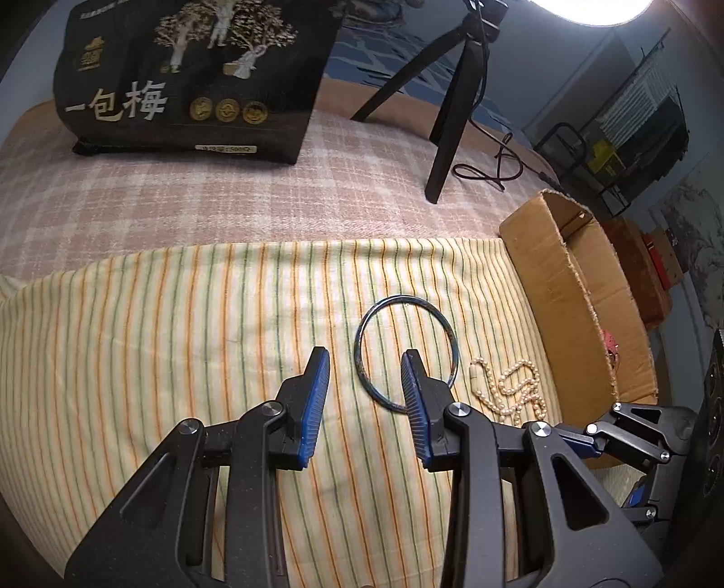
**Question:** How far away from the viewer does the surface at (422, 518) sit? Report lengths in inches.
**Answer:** 4.5 in.

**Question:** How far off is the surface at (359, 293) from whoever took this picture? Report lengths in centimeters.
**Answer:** 16.5 cm.

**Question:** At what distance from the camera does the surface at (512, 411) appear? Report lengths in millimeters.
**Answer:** 165 mm.

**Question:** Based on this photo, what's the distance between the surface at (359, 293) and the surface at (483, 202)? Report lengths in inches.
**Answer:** 7.7 in.

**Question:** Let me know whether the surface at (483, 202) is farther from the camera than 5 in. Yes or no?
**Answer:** Yes.

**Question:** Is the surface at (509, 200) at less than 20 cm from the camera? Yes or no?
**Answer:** No.

